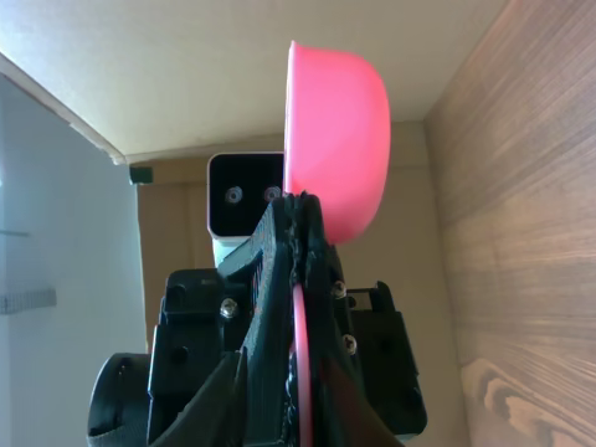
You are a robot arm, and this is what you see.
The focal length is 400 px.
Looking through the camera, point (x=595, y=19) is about 43 cm away.
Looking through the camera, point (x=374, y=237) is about 96 cm away.
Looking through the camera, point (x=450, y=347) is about 93 cm away.
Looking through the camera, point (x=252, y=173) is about 19 cm away.
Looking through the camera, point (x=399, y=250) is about 96 cm away.
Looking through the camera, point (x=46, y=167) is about 222 cm away.
